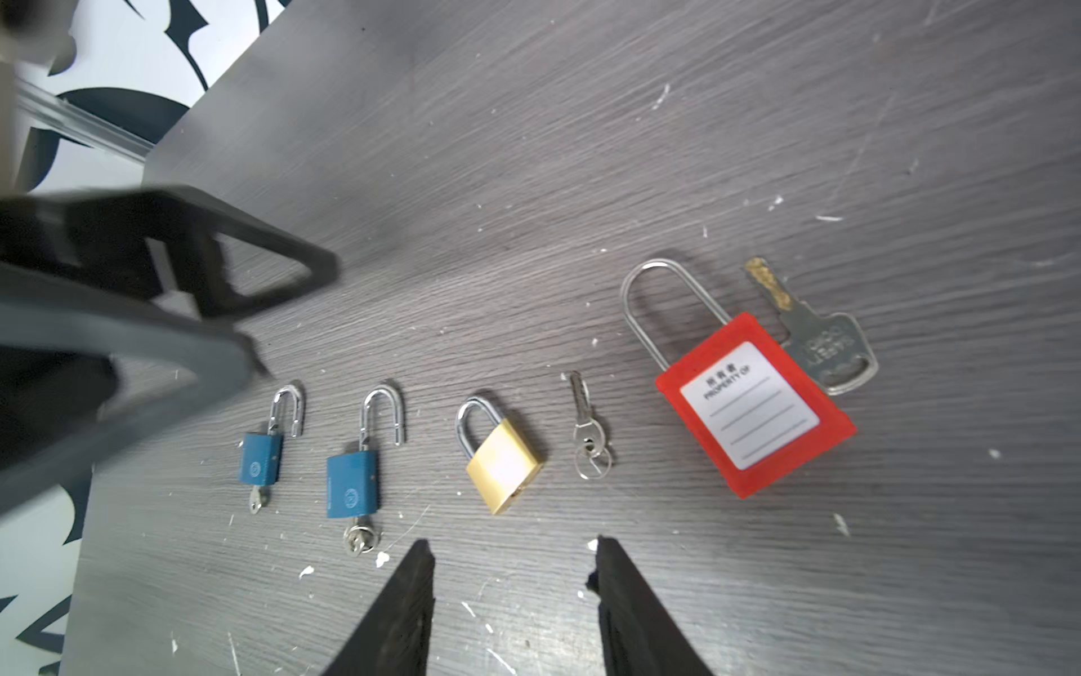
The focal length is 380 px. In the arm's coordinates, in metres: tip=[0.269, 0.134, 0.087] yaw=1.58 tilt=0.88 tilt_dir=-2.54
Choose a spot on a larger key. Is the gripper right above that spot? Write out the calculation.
Larger key: pixel (820, 339)
Where the gripper would land: (618, 508)
Error right in the picture ≈ 0.076 m
Error up in the picture ≈ 0.057 m
Picture right, in the arm's axes = (cos(yaw), sin(yaw)) = (cos(1.58), sin(1.58)) = (-0.009, 1.000)
Picture up, in the arm's axes = (-sin(yaw), cos(yaw)) = (-1.000, -0.009)
Move = error right × picture right + error up × picture up = 0.076 × (-0.009, 1.000) + 0.057 × (-1.000, -0.009) = (-0.058, 0.075) m
Target = tip + move = (0.269, 0.134) + (-0.058, 0.075) = (0.211, 0.209) m
Distance to move = √((-0.058)² + 0.075²) = 0.095 m
Lined up (within 0.02 m)? 0.095 ≥ 0.02, so no
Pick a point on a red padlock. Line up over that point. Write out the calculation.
Red padlock: pixel (755, 403)
Where the gripper would land: (618, 508)
Error right in the picture ≈ 0.054 m
Error up in the picture ≈ 0.037 m
Picture right, in the arm's axes = (cos(yaw), sin(yaw)) = (cos(1.58), sin(1.58)) = (-0.009, 1.000)
Picture up, in the arm's axes = (-sin(yaw), cos(yaw)) = (-1.000, -0.009)
Move = error right × picture right + error up × picture up = 0.054 × (-0.009, 1.000) + 0.037 × (-1.000, -0.009) = (-0.037, 0.054) m
Target = tip + move = (0.269, 0.134) + (-0.037, 0.054) = (0.232, 0.188) m
Distance to move = √((-0.037)² + 0.054²) = 0.065 m
Already lined up (within 0.02 m)? 0.065 ≥ 0.02, so no
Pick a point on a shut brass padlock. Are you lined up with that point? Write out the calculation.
Shut brass padlock: pixel (505, 465)
Where the gripper would land: (618, 508)
Error right in the picture ≈ -0.049 m
Error up in the picture ≈ 0.015 m
Picture right, in the arm's axes = (cos(yaw), sin(yaw)) = (cos(1.58), sin(1.58)) = (-0.009, 1.000)
Picture up, in the arm's axes = (-sin(yaw), cos(yaw)) = (-1.000, -0.009)
Move = error right × picture right + error up × picture up = -0.049 × (-0.009, 1.000) + 0.015 × (-1.000, -0.009) = (-0.015, -0.049) m
Target = tip + move = (0.269, 0.134) + (-0.015, -0.049) = (0.254, 0.085) m
Distance to move = √((-0.015)² + (-0.049)²) = 0.051 m
Lined up (within 0.02 m)? 0.051 ≥ 0.02, so no
